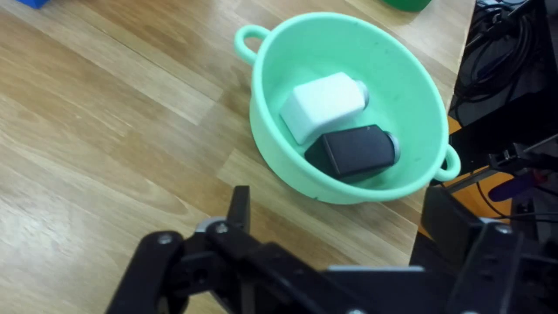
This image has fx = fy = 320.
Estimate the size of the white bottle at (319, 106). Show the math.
Physical size ≈ 7.3 cm
Endpoints: (286, 123), (364, 84)
Apparent size = sqrt((364 - 286)^2 + (123 - 84)^2) = 87 px
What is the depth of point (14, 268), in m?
0.179
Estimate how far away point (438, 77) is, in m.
0.357
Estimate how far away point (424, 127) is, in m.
0.260
